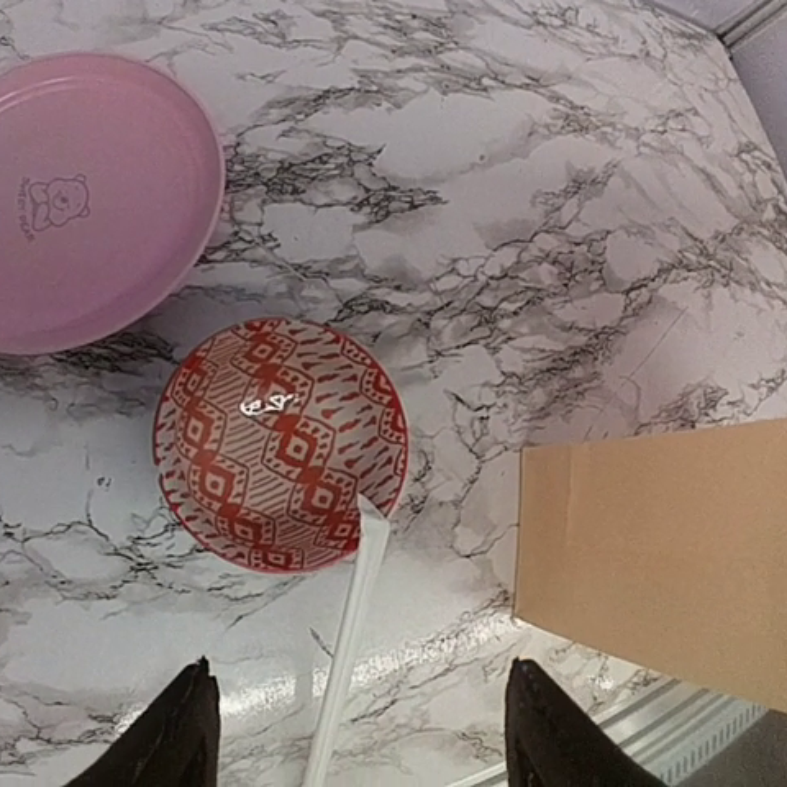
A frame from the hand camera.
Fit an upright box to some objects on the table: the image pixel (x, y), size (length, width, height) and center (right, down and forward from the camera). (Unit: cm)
- red patterned bowl: [268, 436]; [11.6, 11.4, 5.2]; [-5.9, 2.6, 27.1] cm

